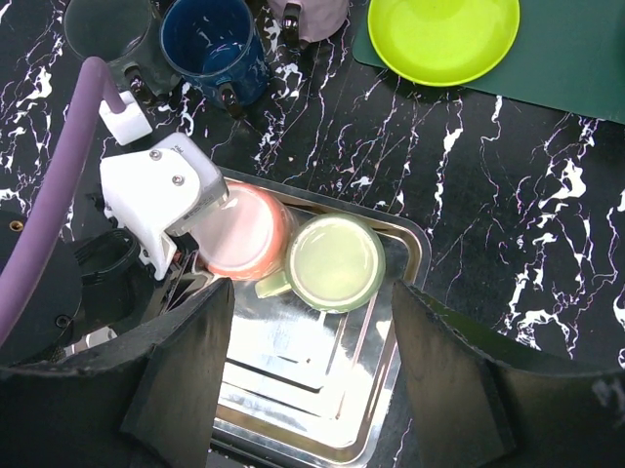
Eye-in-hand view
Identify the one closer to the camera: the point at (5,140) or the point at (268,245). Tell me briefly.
The point at (268,245) is nearer.

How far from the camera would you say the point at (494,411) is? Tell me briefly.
6.2 centimeters from the camera.

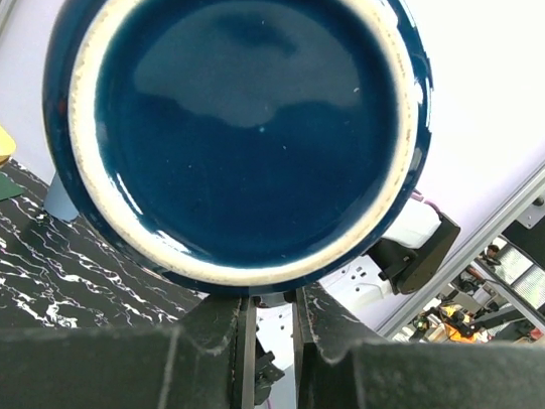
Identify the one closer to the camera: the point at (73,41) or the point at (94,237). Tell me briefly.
The point at (73,41) is nearer.

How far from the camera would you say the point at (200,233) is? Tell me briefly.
9.6 centimeters from the camera.

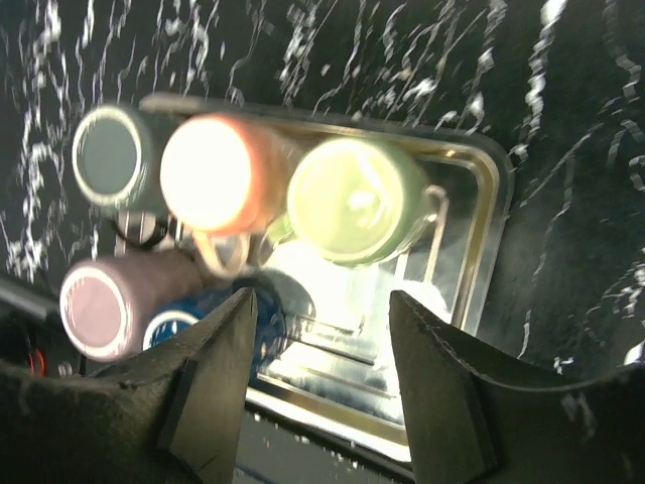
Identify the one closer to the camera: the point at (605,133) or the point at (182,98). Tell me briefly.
The point at (605,133) is nearer.

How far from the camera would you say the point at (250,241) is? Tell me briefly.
35.7 centimeters from the camera.

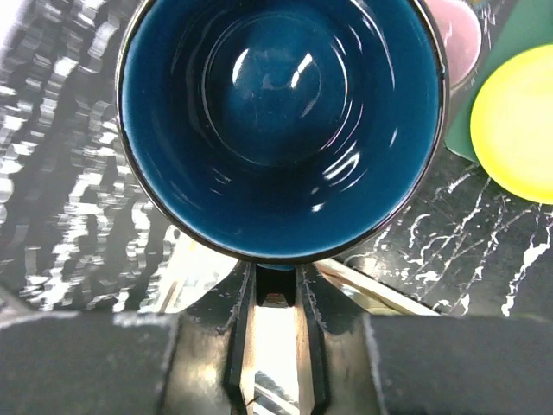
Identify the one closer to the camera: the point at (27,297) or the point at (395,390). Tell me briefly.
The point at (395,390) is nearer.

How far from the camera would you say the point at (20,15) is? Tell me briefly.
47.6 centimeters from the camera.

